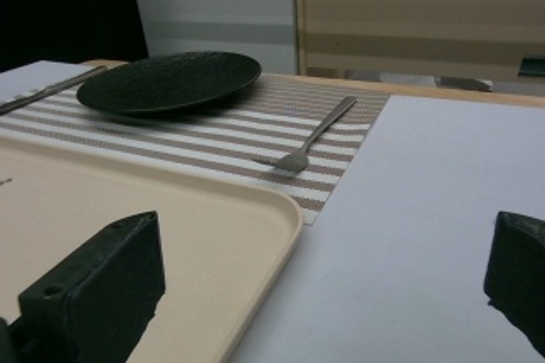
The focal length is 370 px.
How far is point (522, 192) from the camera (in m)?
0.248
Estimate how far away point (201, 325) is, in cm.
17.2
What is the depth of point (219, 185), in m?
0.254
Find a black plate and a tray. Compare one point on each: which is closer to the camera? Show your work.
Black plate: at (158, 84), depth ≈ 44.4 cm
Tray: at (17, 215), depth ≈ 25.2 cm
Depths: 25.2 < 44.4
Closer to the camera: tray
